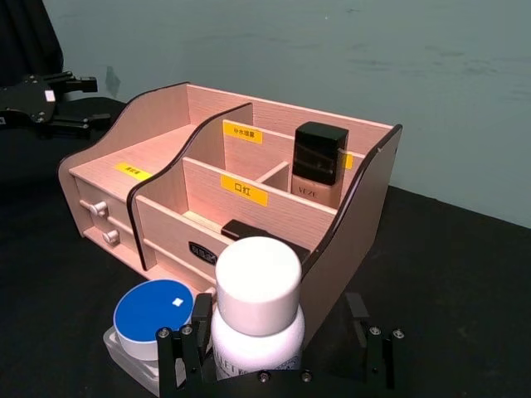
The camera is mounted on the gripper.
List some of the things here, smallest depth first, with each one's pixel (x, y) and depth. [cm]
clear plastic box: [144, 372], 20.9 cm
white jar blue lid: [149, 307], 22.4 cm
foundation bottle black cap: [318, 157], 25.7 cm
wooden desktop organizer: [182, 162], 30.9 cm

